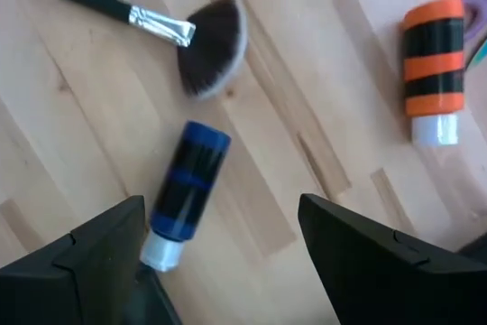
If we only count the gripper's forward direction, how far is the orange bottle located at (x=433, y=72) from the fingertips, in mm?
The along-axis distance from the fingertips to the orange bottle located at (x=433, y=72) works out to 115 mm.
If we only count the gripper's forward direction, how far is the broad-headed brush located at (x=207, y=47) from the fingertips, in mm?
The along-axis distance from the fingertips to the broad-headed brush located at (x=207, y=47) works out to 127 mm.
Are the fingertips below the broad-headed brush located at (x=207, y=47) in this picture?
Yes.
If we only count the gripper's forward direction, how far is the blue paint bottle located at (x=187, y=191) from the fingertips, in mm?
The along-axis distance from the fingertips to the blue paint bottle located at (x=187, y=191) works out to 75 mm.
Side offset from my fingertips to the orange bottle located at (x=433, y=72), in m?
The sideways correction needed to align the end effector with the orange bottle located at (x=433, y=72) is 0.150 m right.
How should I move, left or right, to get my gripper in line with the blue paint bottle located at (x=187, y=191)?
From the hand's current position, the blue paint bottle located at (x=187, y=191) is to the left.
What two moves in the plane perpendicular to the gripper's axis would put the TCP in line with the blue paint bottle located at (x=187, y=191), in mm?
The alignment correction needed for the blue paint bottle located at (x=187, y=191) in the gripper's frame is 20 mm left and 29 mm down.
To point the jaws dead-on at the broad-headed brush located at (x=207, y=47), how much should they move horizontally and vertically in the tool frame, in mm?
In the gripper's own frame, pointing the fingers straight at the broad-headed brush located at (x=207, y=47) calls for a shift of 7 mm left and 58 mm up.
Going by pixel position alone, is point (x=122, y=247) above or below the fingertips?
Point (x=122, y=247) appears below the fingertips in the photo.
